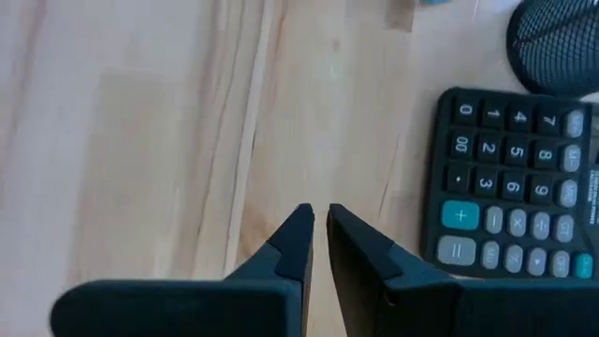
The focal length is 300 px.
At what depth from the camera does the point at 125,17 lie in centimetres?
18.0

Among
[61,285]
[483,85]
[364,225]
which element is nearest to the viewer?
[364,225]

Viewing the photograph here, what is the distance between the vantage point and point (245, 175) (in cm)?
18.8

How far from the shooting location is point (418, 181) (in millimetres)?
203

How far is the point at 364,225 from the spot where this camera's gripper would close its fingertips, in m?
0.024

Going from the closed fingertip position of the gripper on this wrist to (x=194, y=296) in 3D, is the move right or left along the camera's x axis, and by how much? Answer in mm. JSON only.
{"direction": "left", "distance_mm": 22}

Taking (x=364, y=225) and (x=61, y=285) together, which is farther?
(x=61, y=285)

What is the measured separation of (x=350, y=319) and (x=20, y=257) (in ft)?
0.635

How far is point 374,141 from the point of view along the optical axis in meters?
0.200

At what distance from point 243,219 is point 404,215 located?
4.12 inches

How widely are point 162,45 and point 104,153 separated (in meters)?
0.073

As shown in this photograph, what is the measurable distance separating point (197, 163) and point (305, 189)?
68 mm

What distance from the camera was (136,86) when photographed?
18.0 centimetres

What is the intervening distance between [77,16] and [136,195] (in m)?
0.110

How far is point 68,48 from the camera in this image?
0.175 meters

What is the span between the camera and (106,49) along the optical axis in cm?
17.8

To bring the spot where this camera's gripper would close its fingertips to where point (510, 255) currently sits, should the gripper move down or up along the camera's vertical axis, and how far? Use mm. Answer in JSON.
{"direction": "down", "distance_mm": 34}

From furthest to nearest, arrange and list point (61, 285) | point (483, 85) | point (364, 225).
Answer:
1. point (483, 85)
2. point (61, 285)
3. point (364, 225)

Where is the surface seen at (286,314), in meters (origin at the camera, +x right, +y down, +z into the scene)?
(-0.001, 0.018, 0.037)

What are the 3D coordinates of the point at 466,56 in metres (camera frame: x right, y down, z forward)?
(0.117, -0.078, 0.210)

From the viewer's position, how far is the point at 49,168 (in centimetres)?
17.3

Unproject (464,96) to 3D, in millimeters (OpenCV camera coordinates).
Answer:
(105, -46, 191)

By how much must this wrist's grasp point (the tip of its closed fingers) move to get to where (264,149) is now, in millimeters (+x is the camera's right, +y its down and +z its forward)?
(-31, -31, 81)

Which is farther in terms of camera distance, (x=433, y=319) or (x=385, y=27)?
(x=385, y=27)

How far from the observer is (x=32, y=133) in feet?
0.564

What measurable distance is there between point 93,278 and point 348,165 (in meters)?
0.167
